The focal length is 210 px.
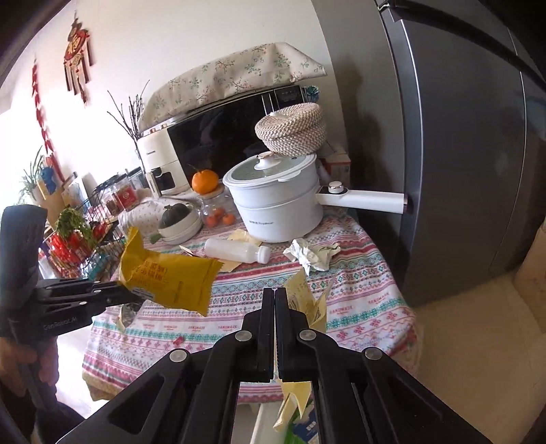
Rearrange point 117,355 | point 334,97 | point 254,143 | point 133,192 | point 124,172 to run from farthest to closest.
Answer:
1. point 124,172
2. point 133,192
3. point 334,97
4. point 254,143
5. point 117,355

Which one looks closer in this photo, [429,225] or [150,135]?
[429,225]

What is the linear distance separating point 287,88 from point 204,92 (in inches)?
9.26

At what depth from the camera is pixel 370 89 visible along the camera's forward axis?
399 millimetres

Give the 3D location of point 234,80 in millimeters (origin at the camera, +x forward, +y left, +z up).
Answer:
(457, 111, 441)

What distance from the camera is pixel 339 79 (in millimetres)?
616

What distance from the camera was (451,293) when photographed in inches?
20.24

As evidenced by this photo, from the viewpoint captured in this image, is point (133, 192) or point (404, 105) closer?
point (404, 105)

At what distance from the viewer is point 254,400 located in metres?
0.26

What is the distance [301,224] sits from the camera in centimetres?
48.3

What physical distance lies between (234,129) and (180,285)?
21.11 inches

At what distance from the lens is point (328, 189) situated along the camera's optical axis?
0.46 meters

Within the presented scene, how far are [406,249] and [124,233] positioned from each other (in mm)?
1100

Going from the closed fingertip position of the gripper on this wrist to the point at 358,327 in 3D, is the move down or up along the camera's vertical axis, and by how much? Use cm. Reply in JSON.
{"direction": "down", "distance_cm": 10.8}

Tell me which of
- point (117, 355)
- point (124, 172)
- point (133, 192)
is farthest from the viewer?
point (124, 172)

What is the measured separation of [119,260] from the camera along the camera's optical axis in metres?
0.72

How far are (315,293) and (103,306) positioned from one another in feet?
1.12

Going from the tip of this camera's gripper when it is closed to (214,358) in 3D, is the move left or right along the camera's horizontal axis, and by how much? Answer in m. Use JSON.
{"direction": "left", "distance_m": 0.022}

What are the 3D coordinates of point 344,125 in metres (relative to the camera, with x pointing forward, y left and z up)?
(0.777, -0.301, 0.485)

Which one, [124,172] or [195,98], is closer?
[195,98]

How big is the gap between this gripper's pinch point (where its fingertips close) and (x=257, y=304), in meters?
0.29

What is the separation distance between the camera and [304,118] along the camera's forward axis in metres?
0.39

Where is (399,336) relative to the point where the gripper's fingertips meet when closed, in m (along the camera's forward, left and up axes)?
(0.121, -0.186, -0.112)

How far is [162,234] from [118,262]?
1.113 ft

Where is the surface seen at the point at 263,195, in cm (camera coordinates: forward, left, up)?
(42.6, 2.4, 8.8)

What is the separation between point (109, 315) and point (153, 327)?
0.21 meters

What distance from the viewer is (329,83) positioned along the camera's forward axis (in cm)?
66.8
